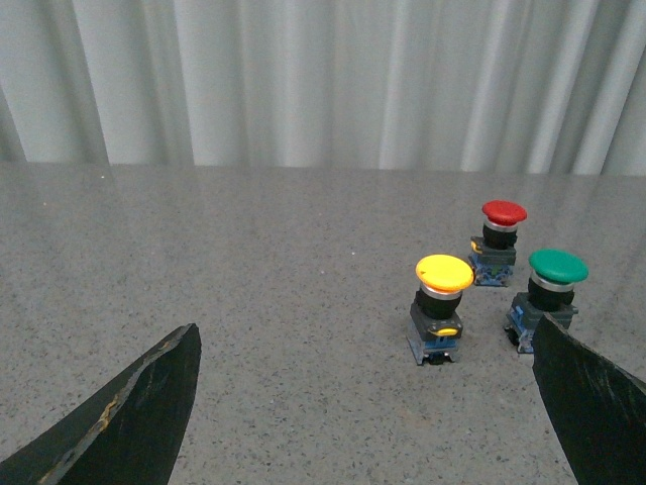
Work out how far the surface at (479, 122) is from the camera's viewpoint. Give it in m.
0.649 m from the camera.
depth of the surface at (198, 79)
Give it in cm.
62.7 cm.
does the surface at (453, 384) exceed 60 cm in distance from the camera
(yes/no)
no
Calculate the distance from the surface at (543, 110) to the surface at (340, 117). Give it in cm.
My estimate is 32.8 cm.
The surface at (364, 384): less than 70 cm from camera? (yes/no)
yes
